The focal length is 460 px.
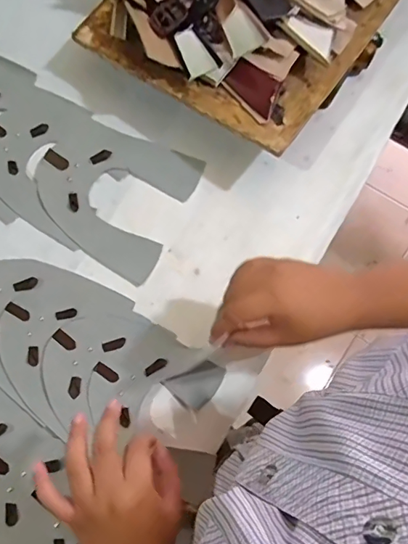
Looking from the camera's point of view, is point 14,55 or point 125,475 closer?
point 125,475

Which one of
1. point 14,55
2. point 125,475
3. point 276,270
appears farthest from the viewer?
point 14,55

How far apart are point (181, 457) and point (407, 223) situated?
117.0 centimetres

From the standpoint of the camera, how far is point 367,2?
22.26 inches

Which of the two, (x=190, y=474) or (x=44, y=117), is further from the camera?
(x=44, y=117)

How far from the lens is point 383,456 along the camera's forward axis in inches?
7.85

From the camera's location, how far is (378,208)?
4.608ft

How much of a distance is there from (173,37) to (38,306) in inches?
11.77

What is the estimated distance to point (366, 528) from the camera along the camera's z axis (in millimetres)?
173

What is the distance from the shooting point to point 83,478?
0.304 m

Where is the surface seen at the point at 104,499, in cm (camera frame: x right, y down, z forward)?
(-7.0, 16.0, 29.7)

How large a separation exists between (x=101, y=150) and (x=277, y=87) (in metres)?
0.193

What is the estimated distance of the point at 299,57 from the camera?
50.7 centimetres

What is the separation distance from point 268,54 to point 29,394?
0.411 metres

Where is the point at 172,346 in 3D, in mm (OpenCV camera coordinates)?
(-34, 80, 466)

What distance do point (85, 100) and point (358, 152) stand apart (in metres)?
0.313

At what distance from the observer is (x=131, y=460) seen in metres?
0.320

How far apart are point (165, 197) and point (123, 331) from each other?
156 millimetres

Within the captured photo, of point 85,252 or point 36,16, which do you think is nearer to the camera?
point 85,252

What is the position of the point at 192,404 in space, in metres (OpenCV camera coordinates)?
(-0.013, 0.135, 0.447)

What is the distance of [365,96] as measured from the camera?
0.579m

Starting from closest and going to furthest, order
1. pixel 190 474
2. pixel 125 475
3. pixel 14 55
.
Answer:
pixel 125 475, pixel 190 474, pixel 14 55

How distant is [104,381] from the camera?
1.464ft
